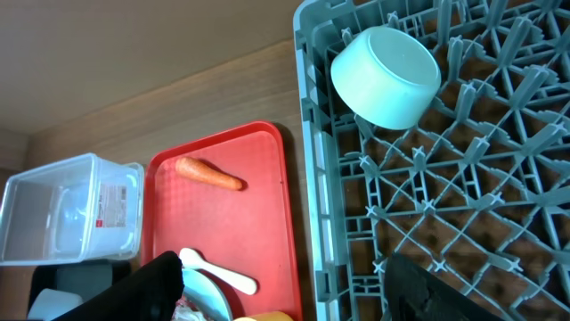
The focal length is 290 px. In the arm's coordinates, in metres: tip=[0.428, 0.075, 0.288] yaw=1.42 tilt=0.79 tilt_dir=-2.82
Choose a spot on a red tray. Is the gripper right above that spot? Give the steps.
Red tray: pixel (232, 224)
Spot straight below the gripper: (382, 245)
Offset right in the picture ≈ -0.226 m
Offset up in the picture ≈ 0.027 m
Picture right, in the arm's axes = (cos(yaw), sin(yaw)) = (cos(1.42), sin(1.42)) = (0.150, 0.989)
Picture up, in the arm's axes = (-sin(yaw), cos(yaw)) = (-0.989, 0.150)
Move = offset right × picture right + offset up × picture up = -0.226 × (0.150, 0.989) + 0.027 × (-0.989, 0.150) = (-0.061, -0.219) m
Target = tip + move = (0.428, 0.075) + (-0.061, -0.219) = (0.367, -0.144) m
Distance to move = √((-0.061)² + (-0.219)²) = 0.227 m
Lined up (within 0.02 m)? 0.227 ≥ 0.02, so no
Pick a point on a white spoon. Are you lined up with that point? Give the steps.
White spoon: pixel (244, 283)
Spot straight below the gripper: (382, 245)
Offset right in the picture ≈ -0.196 m
Offset up in the picture ≈ -0.058 m
Picture right, in the arm's axes = (cos(yaw), sin(yaw)) = (cos(1.42), sin(1.42)) = (0.150, 0.989)
Picture up, in the arm's axes = (-sin(yaw), cos(yaw)) = (-0.989, 0.150)
Move = offset right × picture right + offset up × picture up = -0.196 × (0.150, 0.989) + (-0.058) × (-0.989, 0.150) = (0.028, -0.203) m
Target = tip + move = (0.428, 0.075) + (0.028, -0.203) = (0.456, -0.128) m
Distance to move = √(0.028² + (-0.203)²) = 0.205 m
Lined up (within 0.02 m)? 0.205 ≥ 0.02, so no
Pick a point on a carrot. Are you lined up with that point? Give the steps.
Carrot: pixel (192, 169)
Spot straight below the gripper: (382, 245)
Offset right in the picture ≈ -0.288 m
Offset up in the picture ≈ 0.114 m
Picture right, in the arm's axes = (cos(yaw), sin(yaw)) = (cos(1.42), sin(1.42)) = (0.150, 0.989)
Picture up, in the arm's axes = (-sin(yaw), cos(yaw)) = (-0.989, 0.150)
Move = offset right × picture right + offset up × picture up = -0.288 × (0.150, 0.989) + 0.114 × (-0.989, 0.150) = (-0.156, -0.268) m
Target = tip + move = (0.428, 0.075) + (-0.156, -0.268) = (0.272, -0.193) m
Distance to move = √((-0.156)² + (-0.268)²) = 0.310 m
Lined up (within 0.02 m)? 0.310 ≥ 0.02, so no
